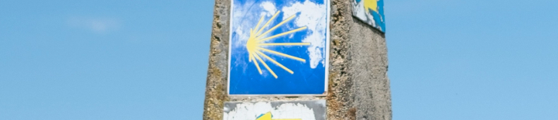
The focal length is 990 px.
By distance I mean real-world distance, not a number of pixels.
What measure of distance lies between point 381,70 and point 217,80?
1273 mm

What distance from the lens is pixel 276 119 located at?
19.4ft

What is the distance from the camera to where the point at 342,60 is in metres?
5.95

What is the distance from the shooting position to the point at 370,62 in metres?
6.46

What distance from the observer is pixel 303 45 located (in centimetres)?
597

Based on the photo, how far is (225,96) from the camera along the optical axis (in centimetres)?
605

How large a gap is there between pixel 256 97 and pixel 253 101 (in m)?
0.03

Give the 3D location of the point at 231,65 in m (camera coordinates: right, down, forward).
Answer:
(-0.29, 0.03, 6.08)

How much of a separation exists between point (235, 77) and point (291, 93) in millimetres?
373

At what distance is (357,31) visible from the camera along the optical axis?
622 cm

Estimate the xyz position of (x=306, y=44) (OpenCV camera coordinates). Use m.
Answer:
(0.17, -0.09, 5.97)

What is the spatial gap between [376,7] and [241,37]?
1142 mm

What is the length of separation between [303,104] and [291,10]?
60 cm

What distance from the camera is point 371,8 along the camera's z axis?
663 cm

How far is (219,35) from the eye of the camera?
6.16 m

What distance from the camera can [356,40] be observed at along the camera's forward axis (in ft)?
20.2

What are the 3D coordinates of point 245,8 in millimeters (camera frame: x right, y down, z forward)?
(-206, -317, 6144)

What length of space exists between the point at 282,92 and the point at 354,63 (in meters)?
0.49
